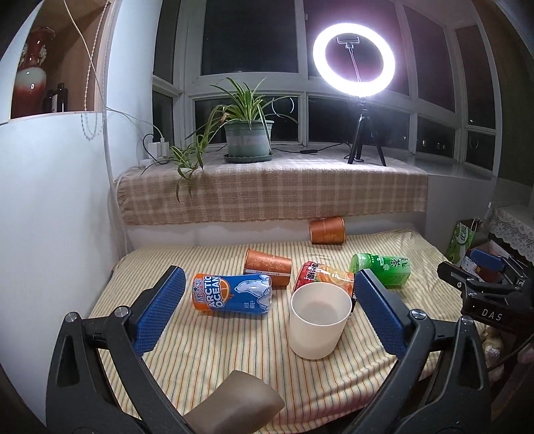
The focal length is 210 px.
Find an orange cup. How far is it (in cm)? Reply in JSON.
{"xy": [258, 262], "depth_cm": 35.7}
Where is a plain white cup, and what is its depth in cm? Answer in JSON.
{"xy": [321, 306], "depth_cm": 25.2}
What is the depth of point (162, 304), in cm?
8.1
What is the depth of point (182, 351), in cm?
23.4
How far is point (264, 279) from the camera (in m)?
0.311
